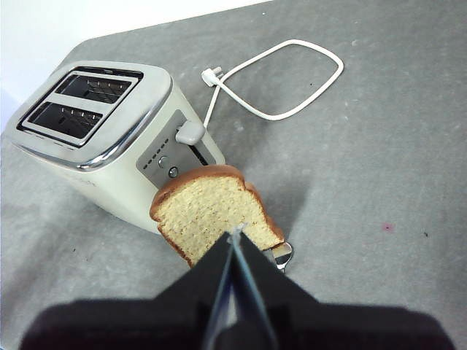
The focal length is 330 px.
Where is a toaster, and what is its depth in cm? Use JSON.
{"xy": [114, 127], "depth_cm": 33.9}
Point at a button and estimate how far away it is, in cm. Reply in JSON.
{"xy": [174, 168], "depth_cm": 38.2}
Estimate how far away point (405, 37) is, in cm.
52.1
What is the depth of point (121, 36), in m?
0.937
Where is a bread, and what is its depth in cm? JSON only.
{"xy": [209, 200], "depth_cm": 29.8}
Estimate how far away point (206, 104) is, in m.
0.613
